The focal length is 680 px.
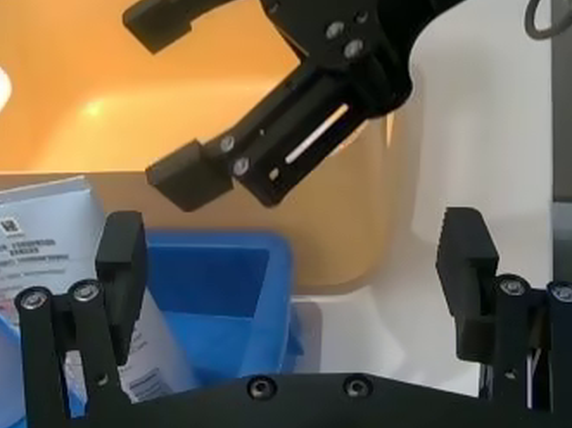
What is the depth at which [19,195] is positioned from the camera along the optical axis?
0.759 feet

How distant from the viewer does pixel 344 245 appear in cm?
36.0

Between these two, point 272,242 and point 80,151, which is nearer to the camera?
point 272,242

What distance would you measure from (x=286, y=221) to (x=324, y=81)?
0.172 m

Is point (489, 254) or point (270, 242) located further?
point (270, 242)

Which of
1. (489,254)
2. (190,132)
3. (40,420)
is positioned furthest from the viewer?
(190,132)

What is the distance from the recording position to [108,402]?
12.9cm

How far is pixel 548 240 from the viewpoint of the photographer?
0.388 meters

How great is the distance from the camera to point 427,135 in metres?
0.463

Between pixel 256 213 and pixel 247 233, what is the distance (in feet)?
0.044

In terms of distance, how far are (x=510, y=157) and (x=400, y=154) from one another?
6.9 centimetres

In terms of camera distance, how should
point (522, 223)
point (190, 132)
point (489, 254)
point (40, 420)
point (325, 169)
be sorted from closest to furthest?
1. point (40, 420)
2. point (489, 254)
3. point (325, 169)
4. point (522, 223)
5. point (190, 132)

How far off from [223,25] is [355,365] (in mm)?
261

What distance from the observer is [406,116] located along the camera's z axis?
480 mm

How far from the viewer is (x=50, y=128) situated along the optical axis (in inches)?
20.79

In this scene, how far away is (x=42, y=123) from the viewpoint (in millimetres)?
519

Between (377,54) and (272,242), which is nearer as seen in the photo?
(377,54)

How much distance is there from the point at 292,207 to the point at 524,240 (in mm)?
146

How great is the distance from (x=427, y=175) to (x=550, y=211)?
0.078m

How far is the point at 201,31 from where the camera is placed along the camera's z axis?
0.494m

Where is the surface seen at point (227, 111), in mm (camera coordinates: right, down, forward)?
(-45, -79, 516)

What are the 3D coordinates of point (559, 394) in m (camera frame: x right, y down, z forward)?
(0.050, 0.033, 0.129)

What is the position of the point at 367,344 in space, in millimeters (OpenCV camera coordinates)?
(43, 69, 372)
